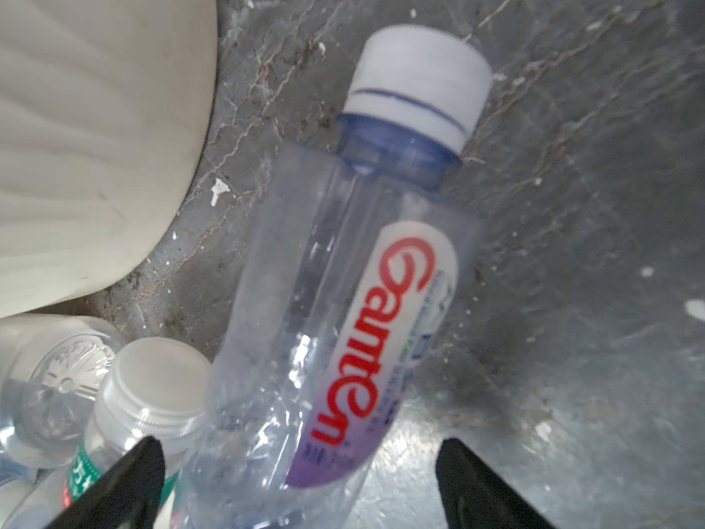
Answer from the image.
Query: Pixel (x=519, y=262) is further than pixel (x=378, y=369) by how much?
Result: 0.039 m
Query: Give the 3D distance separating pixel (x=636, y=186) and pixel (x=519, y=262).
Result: 0.033 m
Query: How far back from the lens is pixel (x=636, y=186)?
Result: 0.101 m
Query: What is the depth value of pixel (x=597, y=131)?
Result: 0.102 m
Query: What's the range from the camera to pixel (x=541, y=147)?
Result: 0.105 m
